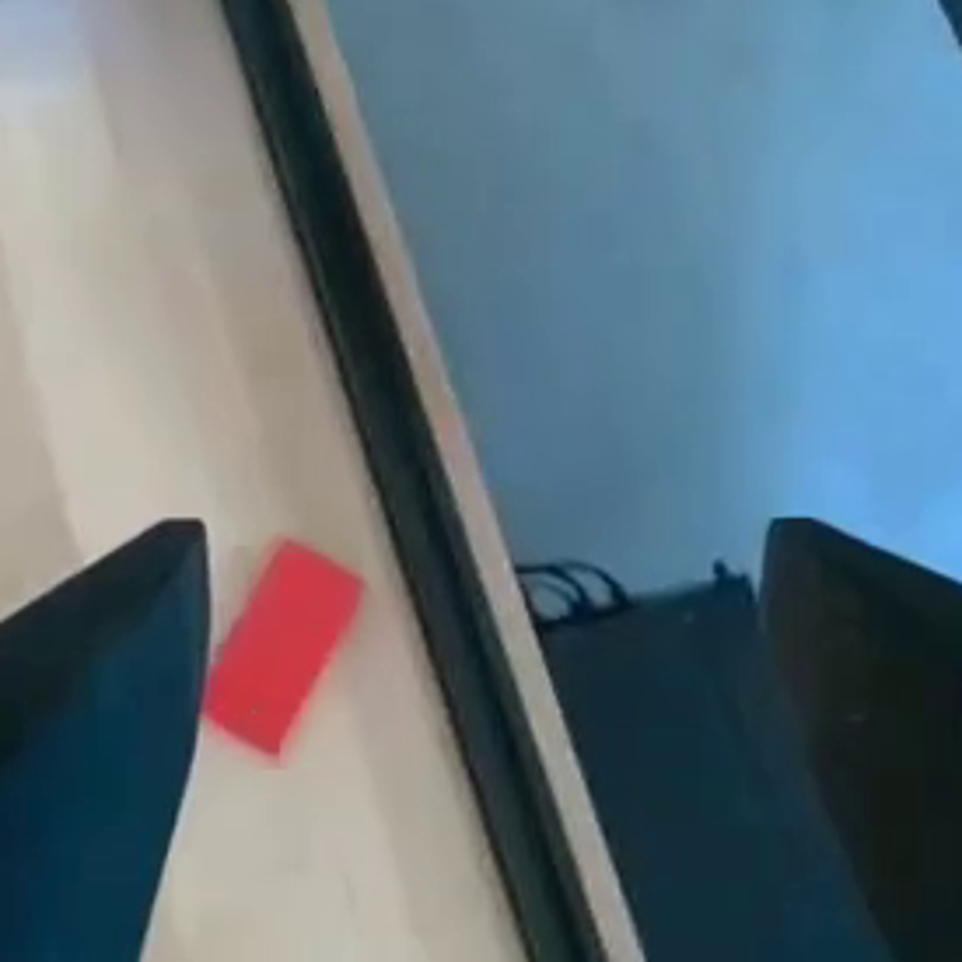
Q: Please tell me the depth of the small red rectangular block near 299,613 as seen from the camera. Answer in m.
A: About 0.368 m from the camera.
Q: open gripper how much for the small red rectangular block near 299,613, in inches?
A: 1.2 in or so.
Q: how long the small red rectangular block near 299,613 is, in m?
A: About 0.061 m.
